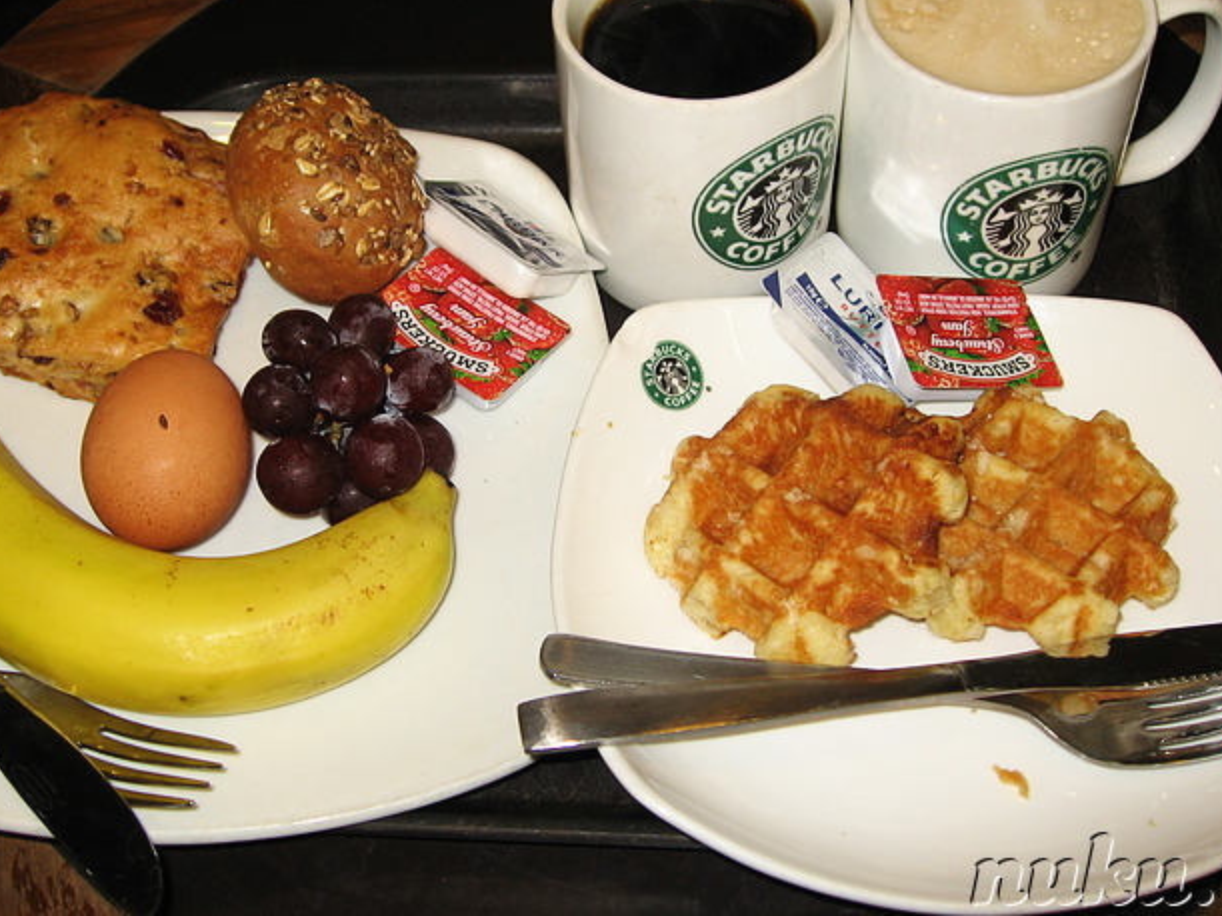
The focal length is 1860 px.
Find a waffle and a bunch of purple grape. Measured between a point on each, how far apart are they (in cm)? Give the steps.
Waffle: pixel (909, 523), depth ≈ 49.4 cm
Bunch of purple grape: pixel (347, 409), depth ≈ 52.8 cm
Gap across the image ≈ 15.6 cm
Depth gap = 52.8 - 49.4 = 3.4 cm
Straight-line distance = √(gap across the image² + depth gap²) = √(15.6² + 3.4²) = 16.0 cm
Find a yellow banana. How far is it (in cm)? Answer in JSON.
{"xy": [127, 585], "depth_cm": 49.0}
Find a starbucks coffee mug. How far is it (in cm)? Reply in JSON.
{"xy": [1009, 95], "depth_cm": 50.7}
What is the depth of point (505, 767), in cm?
48.6
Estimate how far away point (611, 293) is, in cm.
60.1
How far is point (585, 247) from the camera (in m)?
0.594
